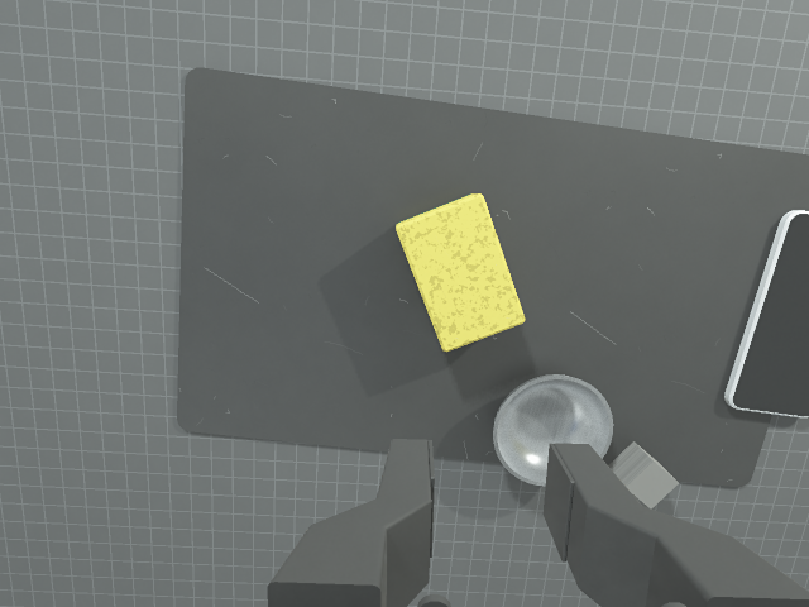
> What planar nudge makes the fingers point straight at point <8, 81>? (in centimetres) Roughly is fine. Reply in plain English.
That's 30 cm to the left and 15 cm up.
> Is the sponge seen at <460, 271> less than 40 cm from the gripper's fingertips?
yep
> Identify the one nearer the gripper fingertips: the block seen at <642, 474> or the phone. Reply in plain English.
Should be the block.
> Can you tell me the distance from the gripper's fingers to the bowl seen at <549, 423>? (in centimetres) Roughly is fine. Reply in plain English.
Around 27 cm to the bowl.
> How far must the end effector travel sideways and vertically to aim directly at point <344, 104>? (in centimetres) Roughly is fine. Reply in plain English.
The move is 7 cm to the left and 14 cm up.
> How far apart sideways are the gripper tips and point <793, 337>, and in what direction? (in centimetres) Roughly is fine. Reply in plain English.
Around 27 cm to the right.
